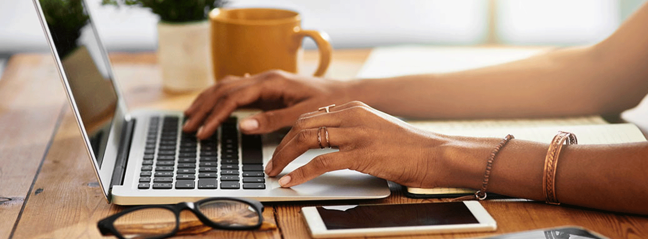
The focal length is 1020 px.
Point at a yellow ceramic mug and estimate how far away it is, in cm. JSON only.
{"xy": [261, 41], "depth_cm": 104.0}
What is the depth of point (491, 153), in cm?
78.9
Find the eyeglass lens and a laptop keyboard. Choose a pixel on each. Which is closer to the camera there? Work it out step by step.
Eyeglass lens: pixel (230, 213), depth: about 73.4 cm
Laptop keyboard: pixel (199, 158), depth: about 85.9 cm
Comparison: 73.4 < 85.9
Answer: eyeglass lens
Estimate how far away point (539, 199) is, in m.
0.78
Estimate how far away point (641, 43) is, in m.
0.95
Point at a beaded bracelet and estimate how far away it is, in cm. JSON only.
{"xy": [487, 172], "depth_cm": 78.2}
